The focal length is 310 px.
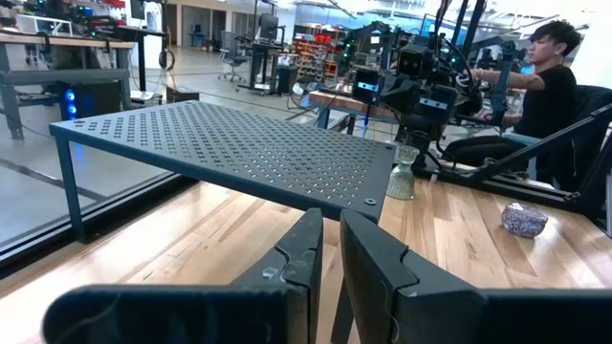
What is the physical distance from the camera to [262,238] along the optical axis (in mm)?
410

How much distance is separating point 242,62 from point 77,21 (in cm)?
193.2

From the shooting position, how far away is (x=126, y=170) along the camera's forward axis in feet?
7.544

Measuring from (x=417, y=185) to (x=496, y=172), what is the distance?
18.0 centimetres

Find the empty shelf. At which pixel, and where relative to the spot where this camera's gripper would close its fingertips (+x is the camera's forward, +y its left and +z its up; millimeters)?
(239, 147), offset (195, 78, 46)

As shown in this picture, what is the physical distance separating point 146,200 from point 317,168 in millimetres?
275

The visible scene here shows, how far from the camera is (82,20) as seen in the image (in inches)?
82.69

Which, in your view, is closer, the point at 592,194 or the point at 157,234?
the point at 157,234

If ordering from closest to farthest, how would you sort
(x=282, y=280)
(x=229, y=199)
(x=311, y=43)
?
(x=282, y=280)
(x=229, y=199)
(x=311, y=43)

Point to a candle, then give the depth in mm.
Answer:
(524, 219), 499 mm

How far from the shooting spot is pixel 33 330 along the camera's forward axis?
243mm

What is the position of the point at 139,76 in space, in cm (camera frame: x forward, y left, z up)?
(303.1, 166.9, 97.2)

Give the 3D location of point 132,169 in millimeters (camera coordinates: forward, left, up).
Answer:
(2335, 1335, 44)

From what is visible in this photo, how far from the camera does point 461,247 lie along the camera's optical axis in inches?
17.83

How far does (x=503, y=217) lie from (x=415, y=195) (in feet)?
0.497

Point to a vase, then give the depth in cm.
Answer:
(402, 179), 58.3 cm

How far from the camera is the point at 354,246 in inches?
3.39

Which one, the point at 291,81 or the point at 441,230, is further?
the point at 291,81

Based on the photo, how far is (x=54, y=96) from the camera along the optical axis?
2.255m

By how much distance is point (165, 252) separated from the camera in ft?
1.161
